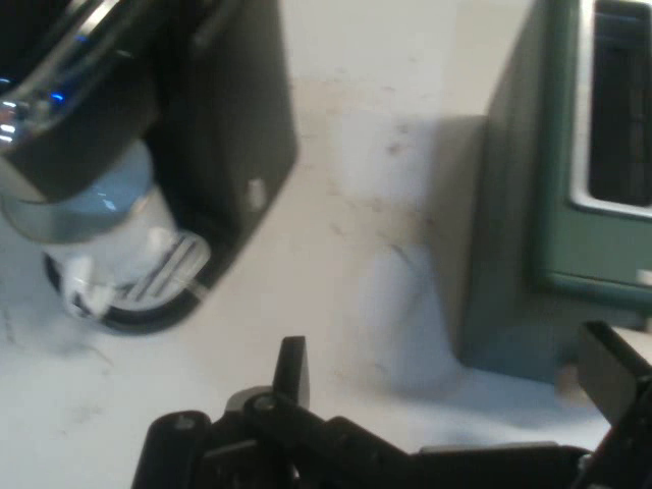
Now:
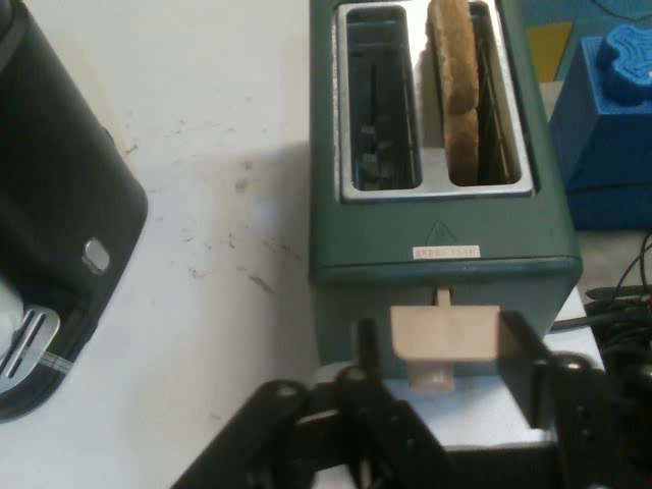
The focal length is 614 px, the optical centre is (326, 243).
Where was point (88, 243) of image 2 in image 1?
[255, 182]
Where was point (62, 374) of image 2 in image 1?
[200, 302]
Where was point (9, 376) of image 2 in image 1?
[153, 294]
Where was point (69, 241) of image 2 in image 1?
[243, 177]
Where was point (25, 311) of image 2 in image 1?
[178, 234]
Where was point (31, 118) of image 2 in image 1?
[246, 47]
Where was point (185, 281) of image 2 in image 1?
[327, 236]
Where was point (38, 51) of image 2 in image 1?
out of view
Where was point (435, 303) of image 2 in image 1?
[645, 329]
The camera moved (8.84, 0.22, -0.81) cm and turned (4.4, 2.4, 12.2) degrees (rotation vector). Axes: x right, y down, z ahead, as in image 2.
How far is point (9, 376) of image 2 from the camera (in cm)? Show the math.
Match in image 1: (153, 294)
Lens distortion: small
Corrected for the turn = (153, 294) rotated by (-4.4, -2.4, -12.2) degrees = (143, 382)
Disparity in x = 143 - 9 = 134 px
Pixels from centre = 143 - 326 = -183 px
Depth = (focal length · move right - pixels from centre · move ahead) / disparity = (614 · 8.84 - (-183) · (-0.81)) / 134 = (5427.76 - 148.23) / 134 = 5279.53 / 134 = 39.4 cm
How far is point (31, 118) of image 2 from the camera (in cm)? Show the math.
Match in image 1: (246, 47)
Lens distortion: small
Corrected for the turn = (246, 47) rotated by (-4.4, -2.4, -12.2) degrees = (187, 120)
Disparity in x = 187 - 31 = 156 px
Pixels from centre = 187 - 326 = -139 px
Depth = (focal length · move right - pixels from centre · move ahead) / disparity = (614 · 8.84 - (-139) · (-0.81)) / 156 = (5427.76 - 112.59) / 156 = 5315.17 / 156 = 34.1 cm
